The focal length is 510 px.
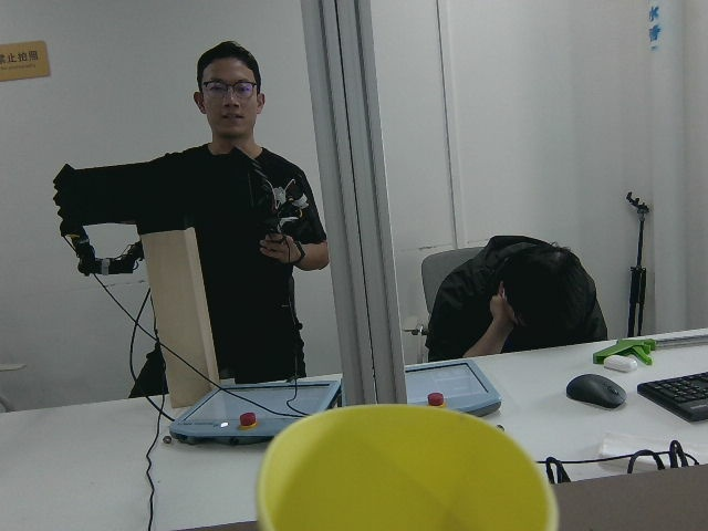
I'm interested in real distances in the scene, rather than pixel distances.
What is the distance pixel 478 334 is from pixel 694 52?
60.12 inches

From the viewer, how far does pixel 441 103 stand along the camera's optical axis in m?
2.331

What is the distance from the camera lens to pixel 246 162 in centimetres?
108.6

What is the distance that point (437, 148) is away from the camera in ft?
7.750

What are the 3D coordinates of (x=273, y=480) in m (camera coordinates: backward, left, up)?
(-0.133, 0.021, -0.055)

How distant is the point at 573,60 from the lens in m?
2.335

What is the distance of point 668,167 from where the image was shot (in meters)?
2.105

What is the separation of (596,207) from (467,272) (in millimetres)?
1311

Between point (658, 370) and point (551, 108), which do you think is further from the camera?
point (551, 108)

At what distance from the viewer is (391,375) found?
0.507 metres

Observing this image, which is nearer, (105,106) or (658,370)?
(658,370)

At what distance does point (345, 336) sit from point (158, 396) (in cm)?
89.6

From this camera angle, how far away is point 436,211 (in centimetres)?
240.9

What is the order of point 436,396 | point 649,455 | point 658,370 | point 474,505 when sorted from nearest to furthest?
point 474,505 → point 649,455 → point 436,396 → point 658,370

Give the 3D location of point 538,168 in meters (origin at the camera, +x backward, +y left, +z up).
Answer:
(-2.405, -0.858, 0.467)

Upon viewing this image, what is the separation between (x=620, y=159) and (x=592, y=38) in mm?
567

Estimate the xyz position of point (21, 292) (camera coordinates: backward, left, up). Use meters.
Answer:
(-2.303, 1.495, -0.108)

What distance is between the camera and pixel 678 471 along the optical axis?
55.4 centimetres

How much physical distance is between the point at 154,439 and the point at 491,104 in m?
2.002

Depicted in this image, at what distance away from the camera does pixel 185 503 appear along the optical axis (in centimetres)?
78.3

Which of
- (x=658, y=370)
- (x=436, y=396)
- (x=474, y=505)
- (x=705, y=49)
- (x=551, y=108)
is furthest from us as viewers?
(x=551, y=108)

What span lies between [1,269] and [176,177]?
171.2 centimetres
